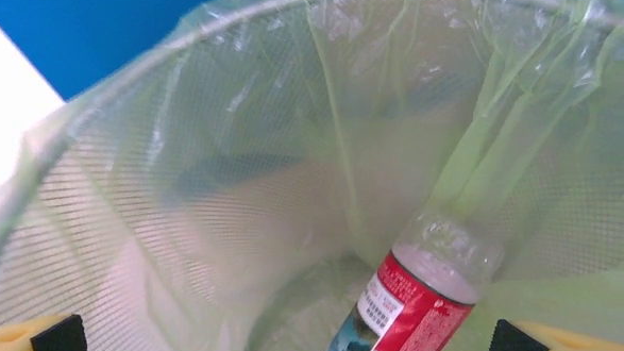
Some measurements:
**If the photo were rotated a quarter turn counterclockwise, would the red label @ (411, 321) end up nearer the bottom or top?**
top

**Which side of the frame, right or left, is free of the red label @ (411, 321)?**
left

